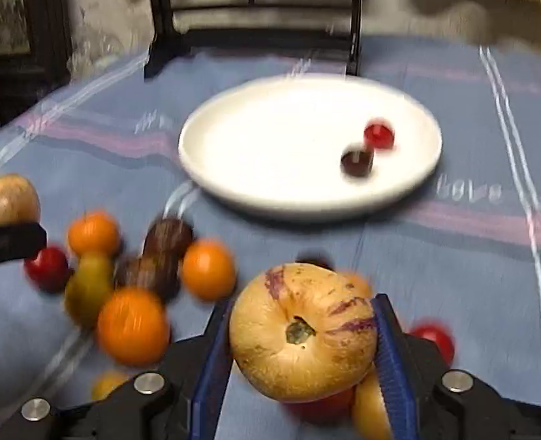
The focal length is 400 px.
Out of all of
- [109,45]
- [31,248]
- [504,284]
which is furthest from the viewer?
[109,45]

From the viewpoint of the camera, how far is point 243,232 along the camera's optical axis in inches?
12.76

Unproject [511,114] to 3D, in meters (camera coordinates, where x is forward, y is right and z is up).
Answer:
(0.431, 0.305, 0.133)

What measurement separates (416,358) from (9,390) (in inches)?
10.39

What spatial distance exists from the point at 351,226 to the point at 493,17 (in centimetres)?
106.5

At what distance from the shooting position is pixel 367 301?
0.107m

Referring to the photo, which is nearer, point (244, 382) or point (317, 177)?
point (244, 382)

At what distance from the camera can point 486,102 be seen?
1.510ft

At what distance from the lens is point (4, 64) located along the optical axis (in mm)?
1523

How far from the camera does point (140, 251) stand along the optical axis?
313 mm

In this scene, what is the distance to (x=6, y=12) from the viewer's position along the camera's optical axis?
1.360 m

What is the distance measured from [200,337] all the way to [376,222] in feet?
0.805

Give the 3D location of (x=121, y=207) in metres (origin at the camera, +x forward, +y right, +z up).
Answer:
(0.357, -0.139, 0.011)

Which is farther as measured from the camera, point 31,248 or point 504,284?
point 504,284

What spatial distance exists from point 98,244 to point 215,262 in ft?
0.326

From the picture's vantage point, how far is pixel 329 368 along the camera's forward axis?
0.096 meters

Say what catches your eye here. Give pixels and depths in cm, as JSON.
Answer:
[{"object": "orange group", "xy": [134, 326], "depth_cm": 21.8}]

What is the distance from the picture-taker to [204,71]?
608 mm
